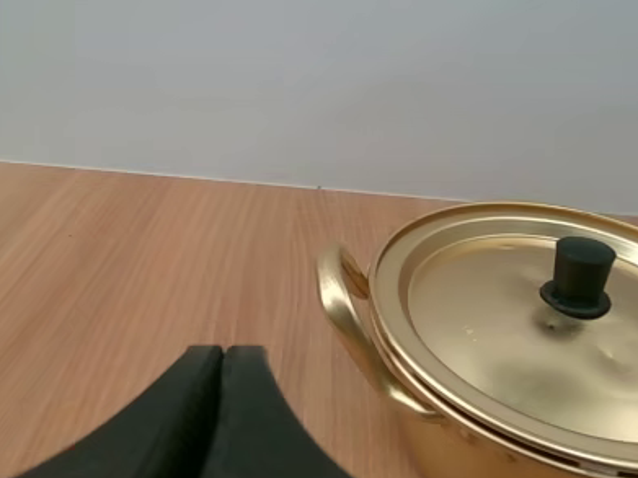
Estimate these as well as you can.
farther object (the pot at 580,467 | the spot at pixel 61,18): The spot at pixel 61,18.
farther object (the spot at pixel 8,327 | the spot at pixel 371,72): The spot at pixel 371,72.
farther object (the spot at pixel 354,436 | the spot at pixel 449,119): The spot at pixel 449,119.
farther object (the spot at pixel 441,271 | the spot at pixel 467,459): The spot at pixel 441,271.
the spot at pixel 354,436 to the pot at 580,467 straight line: 11.1 cm.
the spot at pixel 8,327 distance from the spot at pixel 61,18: 23.8 cm.
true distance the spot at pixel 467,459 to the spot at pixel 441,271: 8.5 cm.
